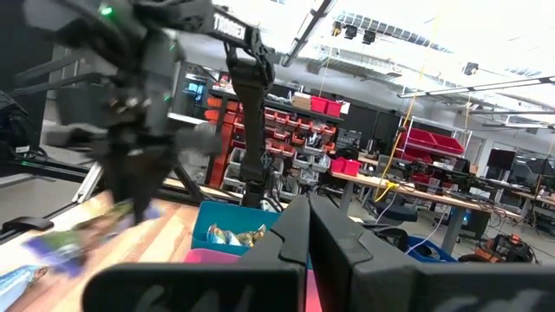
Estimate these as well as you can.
> How far away does pixel (249, 186) sit from the point where this was shot?
A. 1.14 m
B. 0.73 m
B
> Tell me the distance from the camera to pixel (349, 252).
A. 0.10 m
B. 0.16 m
C. 0.06 m
C
> In terms of distance from the camera, does pixel (442, 113) exceed pixel (146, 150)?
A. Yes
B. No
A
> How far from the camera would you say pixel (438, 69) is?
A. 4.31 m
B. 7.26 m
A
